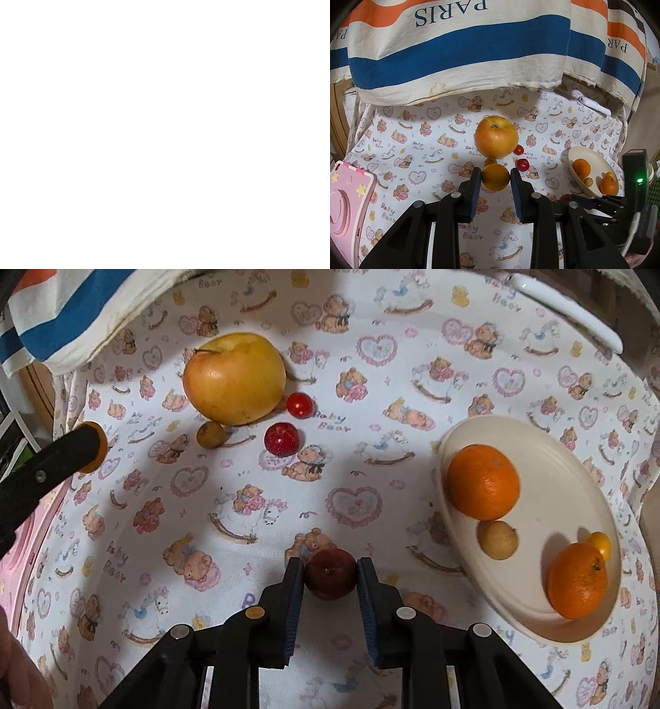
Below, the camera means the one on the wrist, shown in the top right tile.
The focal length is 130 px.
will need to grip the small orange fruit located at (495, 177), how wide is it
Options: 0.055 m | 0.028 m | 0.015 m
0.028 m
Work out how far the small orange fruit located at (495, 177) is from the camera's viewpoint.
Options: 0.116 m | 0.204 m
0.116 m
